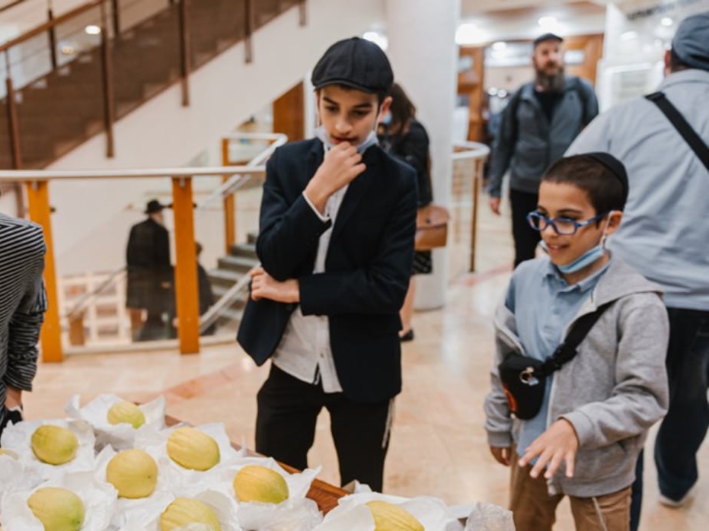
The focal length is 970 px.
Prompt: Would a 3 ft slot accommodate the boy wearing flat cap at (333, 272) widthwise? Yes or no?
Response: yes

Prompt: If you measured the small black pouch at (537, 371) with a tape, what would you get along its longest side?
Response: around 1.1 ft

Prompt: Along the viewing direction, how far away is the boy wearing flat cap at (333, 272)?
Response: around 7.5 ft

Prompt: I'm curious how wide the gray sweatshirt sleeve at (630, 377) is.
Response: around 0.4 ft

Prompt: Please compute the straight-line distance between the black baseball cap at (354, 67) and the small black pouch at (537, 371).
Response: around 2.7 ft

